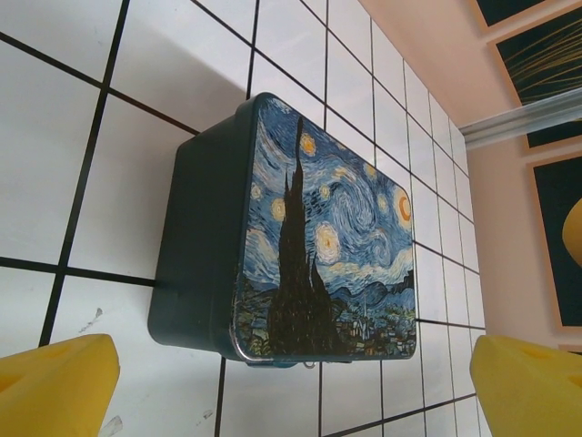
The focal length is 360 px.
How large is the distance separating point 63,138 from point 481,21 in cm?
60.1

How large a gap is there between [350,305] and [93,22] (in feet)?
0.699

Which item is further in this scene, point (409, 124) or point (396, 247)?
point (409, 124)

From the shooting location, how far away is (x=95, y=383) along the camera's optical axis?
0.084 metres

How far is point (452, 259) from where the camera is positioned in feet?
1.891

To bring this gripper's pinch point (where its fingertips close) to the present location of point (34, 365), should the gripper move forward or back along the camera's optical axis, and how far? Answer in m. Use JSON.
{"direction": "back", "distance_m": 0.021}

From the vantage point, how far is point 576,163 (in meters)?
0.673

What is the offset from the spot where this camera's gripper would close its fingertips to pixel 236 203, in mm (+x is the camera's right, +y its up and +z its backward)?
(-25, 42, -67)

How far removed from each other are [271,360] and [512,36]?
2.128 ft

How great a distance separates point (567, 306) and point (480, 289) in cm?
13.9

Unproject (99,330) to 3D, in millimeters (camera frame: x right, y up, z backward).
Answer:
(-92, -53, -172)

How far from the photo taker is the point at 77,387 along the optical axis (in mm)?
78

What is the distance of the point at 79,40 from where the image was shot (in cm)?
18.9

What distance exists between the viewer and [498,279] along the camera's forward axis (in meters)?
0.696

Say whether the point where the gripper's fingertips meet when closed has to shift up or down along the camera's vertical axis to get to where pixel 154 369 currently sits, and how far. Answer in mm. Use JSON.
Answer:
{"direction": "down", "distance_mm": 44}

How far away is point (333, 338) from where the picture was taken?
0.187 meters

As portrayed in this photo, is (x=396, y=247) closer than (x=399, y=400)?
Yes

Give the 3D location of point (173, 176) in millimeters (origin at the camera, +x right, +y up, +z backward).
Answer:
(-70, 27, -217)

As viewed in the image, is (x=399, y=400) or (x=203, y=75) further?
(x=399, y=400)

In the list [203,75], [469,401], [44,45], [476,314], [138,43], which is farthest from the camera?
[476,314]

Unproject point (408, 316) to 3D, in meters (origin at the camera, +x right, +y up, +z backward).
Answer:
(0.086, -0.069, -0.257)

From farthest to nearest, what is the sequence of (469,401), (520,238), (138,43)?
(520,238) → (469,401) → (138,43)

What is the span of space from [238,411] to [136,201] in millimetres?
142

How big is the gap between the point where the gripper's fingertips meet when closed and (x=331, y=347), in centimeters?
9.9

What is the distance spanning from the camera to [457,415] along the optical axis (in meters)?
0.486

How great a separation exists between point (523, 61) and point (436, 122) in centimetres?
17.4

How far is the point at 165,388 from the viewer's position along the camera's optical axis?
19.2cm
